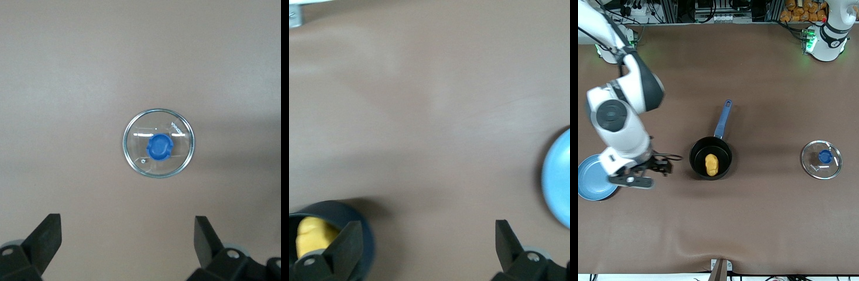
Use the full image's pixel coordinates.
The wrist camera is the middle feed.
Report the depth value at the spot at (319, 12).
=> 398 mm
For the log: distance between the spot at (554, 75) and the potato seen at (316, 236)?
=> 474 mm
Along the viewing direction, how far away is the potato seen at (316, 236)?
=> 357 mm
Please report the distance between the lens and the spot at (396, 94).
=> 394 mm
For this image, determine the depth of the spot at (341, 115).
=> 398 mm
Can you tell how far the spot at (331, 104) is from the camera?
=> 398 mm
